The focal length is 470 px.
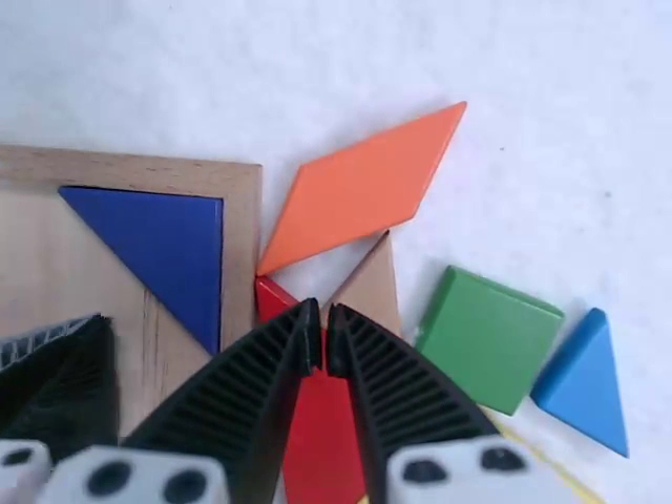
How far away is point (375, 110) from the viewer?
138 millimetres

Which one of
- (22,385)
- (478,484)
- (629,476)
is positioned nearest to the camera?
(478,484)

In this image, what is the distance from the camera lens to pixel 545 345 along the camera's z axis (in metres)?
0.138

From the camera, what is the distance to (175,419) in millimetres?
88

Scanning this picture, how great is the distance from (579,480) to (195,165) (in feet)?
0.520

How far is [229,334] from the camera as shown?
146 millimetres

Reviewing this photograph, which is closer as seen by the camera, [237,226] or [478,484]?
[478,484]

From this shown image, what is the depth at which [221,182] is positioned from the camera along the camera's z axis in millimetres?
139

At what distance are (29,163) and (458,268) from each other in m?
0.129

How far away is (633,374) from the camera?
0.492 ft

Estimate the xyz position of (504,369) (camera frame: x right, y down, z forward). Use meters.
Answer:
(0.046, 0.034, 0.139)

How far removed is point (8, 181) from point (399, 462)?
13.8 centimetres

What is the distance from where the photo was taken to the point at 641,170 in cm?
13.8

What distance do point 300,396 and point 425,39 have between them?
111mm

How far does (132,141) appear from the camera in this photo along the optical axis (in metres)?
0.143

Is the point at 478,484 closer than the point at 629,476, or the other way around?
the point at 478,484

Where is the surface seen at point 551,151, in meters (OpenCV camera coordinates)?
(0.059, -0.029, 0.138)
